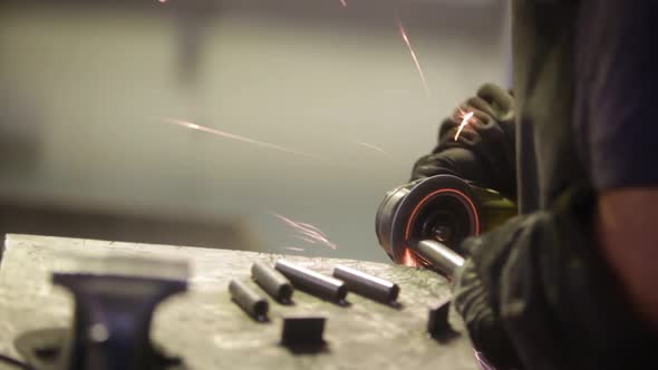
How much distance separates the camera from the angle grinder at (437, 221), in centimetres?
About 111.7 cm.
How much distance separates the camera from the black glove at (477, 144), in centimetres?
About 117.0 cm.
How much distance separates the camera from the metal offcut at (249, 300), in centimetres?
About 91.1 cm.
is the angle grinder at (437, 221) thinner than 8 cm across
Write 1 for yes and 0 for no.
0
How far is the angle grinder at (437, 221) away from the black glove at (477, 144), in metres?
0.118 m
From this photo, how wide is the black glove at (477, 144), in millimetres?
Around 107 mm across.
